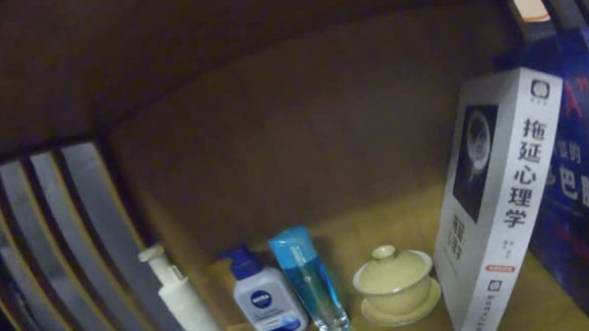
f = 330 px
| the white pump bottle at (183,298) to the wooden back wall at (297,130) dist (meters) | 0.247 |
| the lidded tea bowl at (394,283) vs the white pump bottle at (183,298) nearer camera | lidded tea bowl |
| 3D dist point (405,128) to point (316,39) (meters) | 0.159 |
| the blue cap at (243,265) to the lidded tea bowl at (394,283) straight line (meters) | 0.157 |
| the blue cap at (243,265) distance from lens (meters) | 0.331 |
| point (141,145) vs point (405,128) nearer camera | point (405,128) |
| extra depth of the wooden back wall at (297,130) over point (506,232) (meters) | 0.187 |
